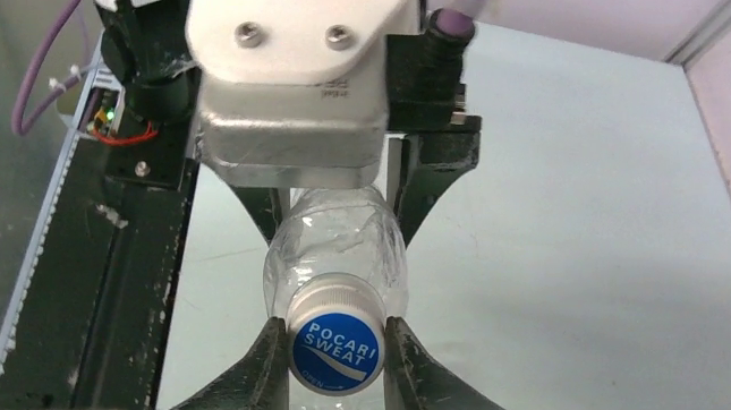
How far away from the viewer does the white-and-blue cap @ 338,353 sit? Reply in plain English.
It's 13 centimetres away.
